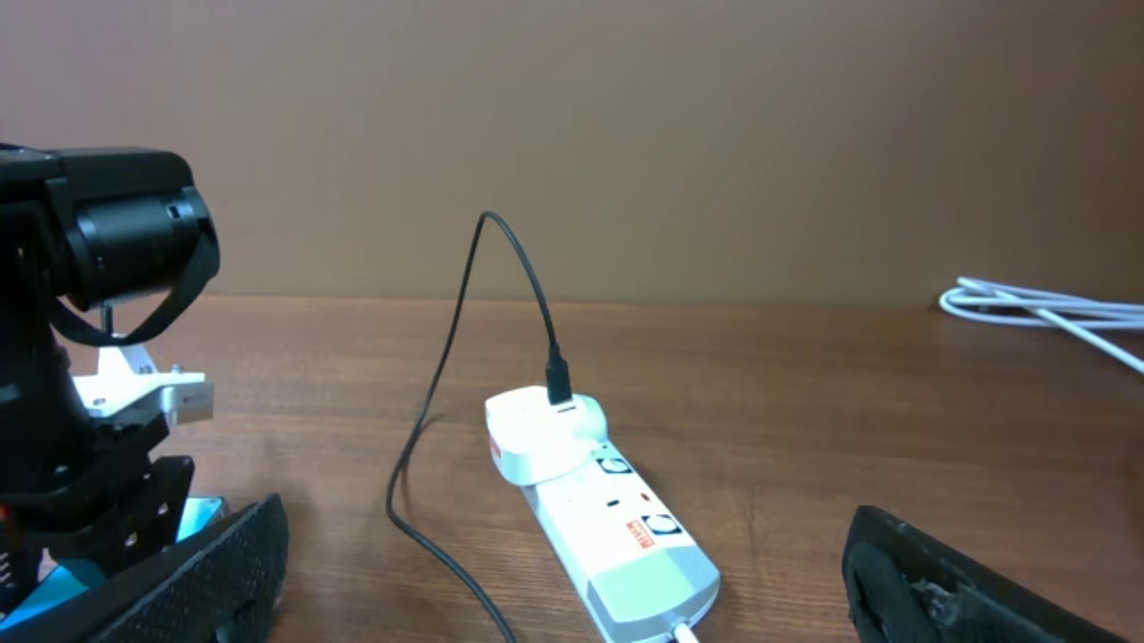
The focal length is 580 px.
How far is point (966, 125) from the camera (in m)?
0.536
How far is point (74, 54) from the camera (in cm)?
59.4
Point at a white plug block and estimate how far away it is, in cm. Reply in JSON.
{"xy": [546, 436], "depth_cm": 33.6}
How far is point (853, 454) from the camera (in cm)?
40.0
